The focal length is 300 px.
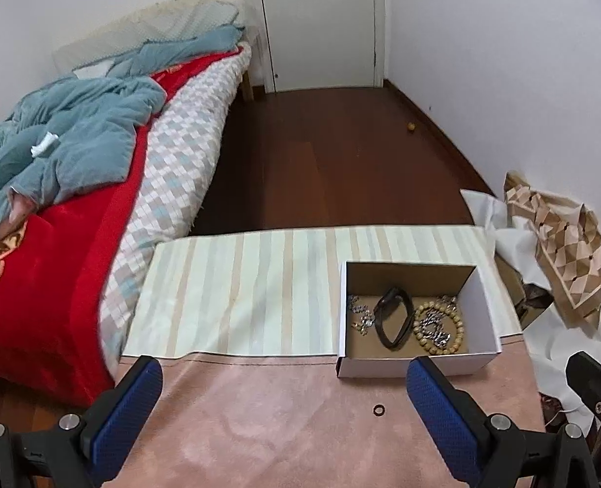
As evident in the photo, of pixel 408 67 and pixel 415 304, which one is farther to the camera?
pixel 408 67

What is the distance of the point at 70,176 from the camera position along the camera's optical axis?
52.1 cm

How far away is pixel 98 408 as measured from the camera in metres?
0.064

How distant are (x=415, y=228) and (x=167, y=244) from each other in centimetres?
42.1

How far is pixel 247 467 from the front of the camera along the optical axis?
0.256 m

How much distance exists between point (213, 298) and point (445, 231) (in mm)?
386

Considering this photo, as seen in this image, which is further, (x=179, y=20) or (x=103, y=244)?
(x=179, y=20)

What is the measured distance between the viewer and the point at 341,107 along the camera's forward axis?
186.1 cm

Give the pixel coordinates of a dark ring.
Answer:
(377, 410)

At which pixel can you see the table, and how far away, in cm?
(281, 477), 24.8 cm

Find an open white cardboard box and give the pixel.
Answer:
[482,305]

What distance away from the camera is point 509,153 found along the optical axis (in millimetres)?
938

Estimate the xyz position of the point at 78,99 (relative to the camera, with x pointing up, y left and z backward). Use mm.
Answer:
(504, 721, -716)

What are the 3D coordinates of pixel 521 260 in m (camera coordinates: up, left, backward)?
(-0.031, -0.636, -0.698)

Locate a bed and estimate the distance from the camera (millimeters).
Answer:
(35, 242), 441 millimeters

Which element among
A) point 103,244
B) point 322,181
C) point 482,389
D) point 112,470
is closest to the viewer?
point 112,470

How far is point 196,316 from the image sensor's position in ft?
1.275

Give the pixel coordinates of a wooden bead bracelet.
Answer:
[457,328]

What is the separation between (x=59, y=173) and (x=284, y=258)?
0.571 meters

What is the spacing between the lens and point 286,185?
4.251 feet

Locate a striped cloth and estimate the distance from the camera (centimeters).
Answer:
[251,291], 40.4 centimeters

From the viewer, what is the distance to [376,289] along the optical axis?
1.258 feet

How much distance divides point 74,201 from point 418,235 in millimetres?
694
